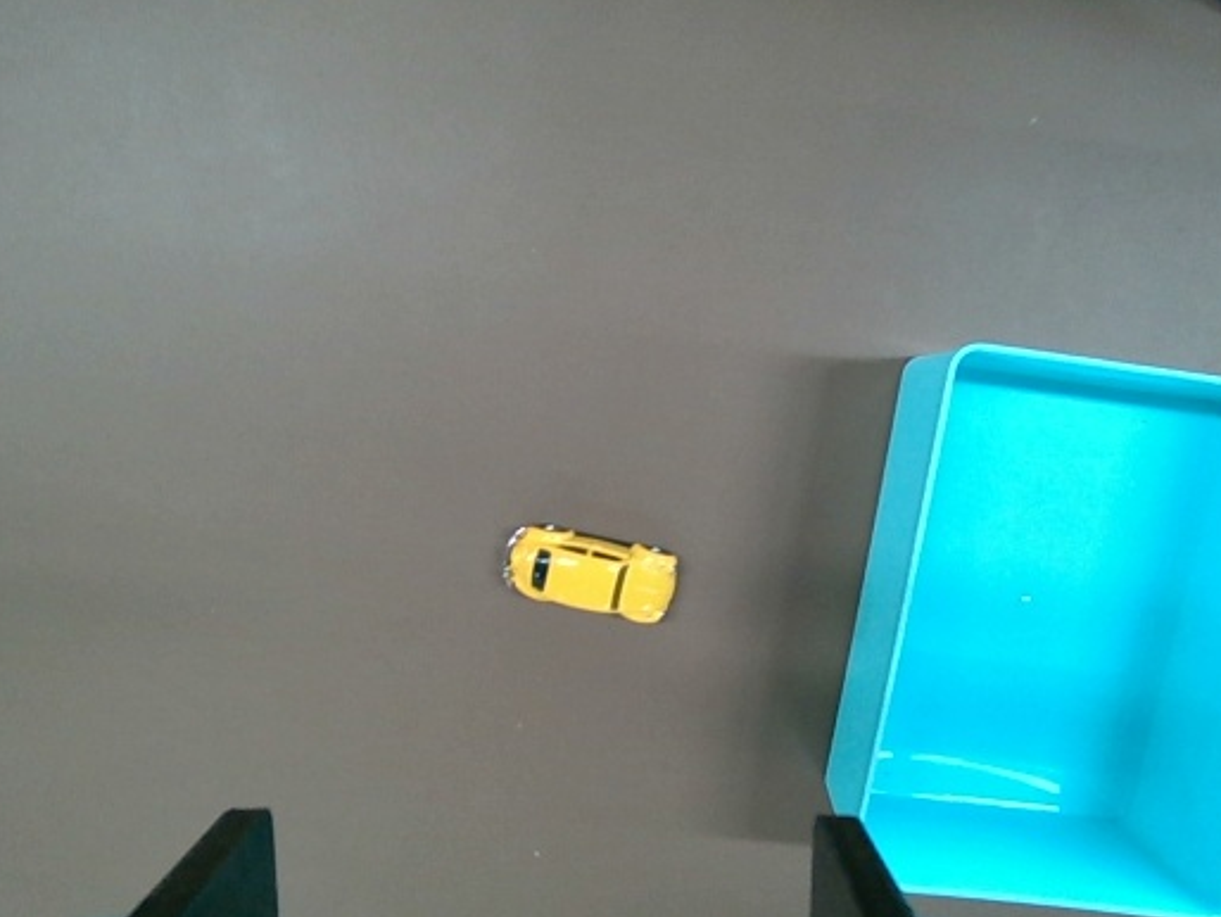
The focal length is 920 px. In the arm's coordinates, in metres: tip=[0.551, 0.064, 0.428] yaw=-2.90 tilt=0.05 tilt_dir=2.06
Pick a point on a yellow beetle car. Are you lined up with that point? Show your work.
Yellow beetle car: pixel (585, 571)
Spot straight below the gripper: (582, 488)
Gap right in the picture ~ 0.002 m
Gap up in the picture ~ -0.044 m
Picture right, in the arm's axes = (cos(yaw), sin(yaw)) = (cos(-2.90), sin(-2.90)) = (-0.971, -0.239)
Picture up, in the arm's axes = (-sin(yaw), cos(yaw)) = (0.239, -0.971)
Move = gap right * picture right + gap up * picture up = 0.002 * (-0.971, -0.239) + (-0.044) * (0.239, -0.971) = (-0.012, 0.042) m
Target = tip + move = (0.551, 0.064) + (-0.012, 0.042) = (0.539, 0.106) m
Length of the move = sqrt((-0.012)**2 + 0.042**2) = 0.044 m
Lined up (within 0.02 m)? 0.044 >= 0.02, so no
